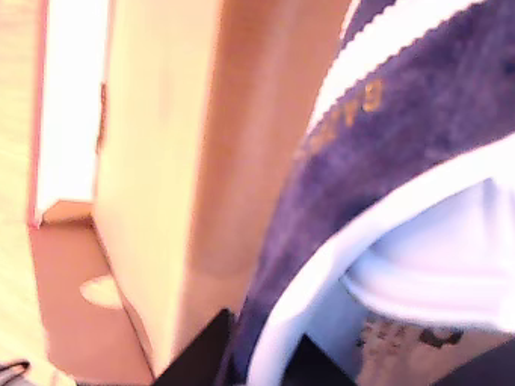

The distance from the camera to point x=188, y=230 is 277 mm.
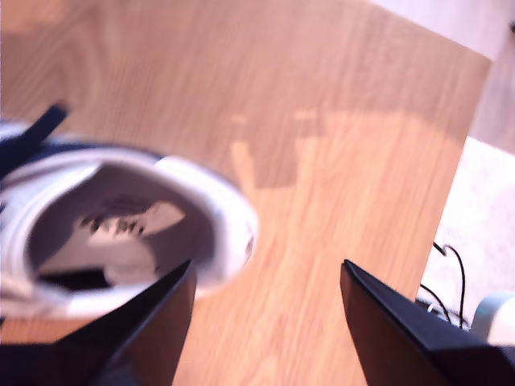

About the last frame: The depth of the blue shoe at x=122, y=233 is 233 mm.
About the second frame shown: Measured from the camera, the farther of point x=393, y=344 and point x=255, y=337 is point x=255, y=337.
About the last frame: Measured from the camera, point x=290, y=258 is 260 mm away.
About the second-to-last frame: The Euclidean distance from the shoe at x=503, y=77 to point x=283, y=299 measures 39 mm.
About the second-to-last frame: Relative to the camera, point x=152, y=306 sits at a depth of 311 mm.
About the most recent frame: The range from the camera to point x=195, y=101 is 254 mm.
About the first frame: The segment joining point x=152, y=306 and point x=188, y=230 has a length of 53 mm.
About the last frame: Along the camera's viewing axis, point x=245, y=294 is 255 mm out.
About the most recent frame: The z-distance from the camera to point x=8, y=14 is 240 mm.
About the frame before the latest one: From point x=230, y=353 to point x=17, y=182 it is 454 mm.
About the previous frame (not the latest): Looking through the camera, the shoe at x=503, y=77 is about 81 mm away.
